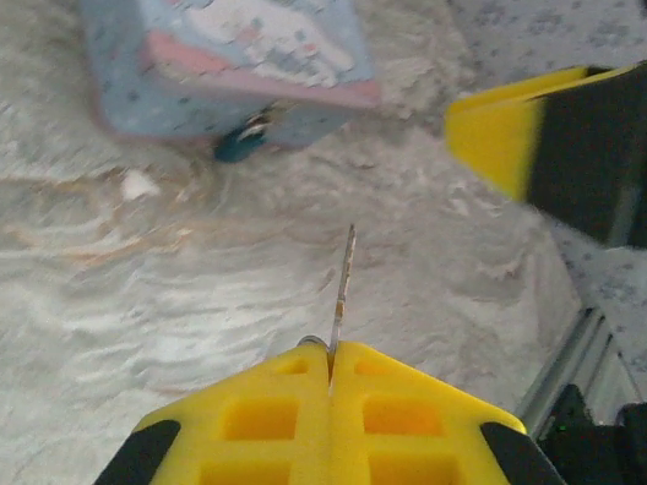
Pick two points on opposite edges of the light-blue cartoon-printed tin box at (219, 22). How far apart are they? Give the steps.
True size ≈ 18.2 cm
Edge pixels: (85, 22), (358, 22)
Apparent size = 358 - 85 = 273 px
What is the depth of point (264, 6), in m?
0.29
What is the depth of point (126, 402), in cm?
22.8
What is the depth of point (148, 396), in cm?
23.6
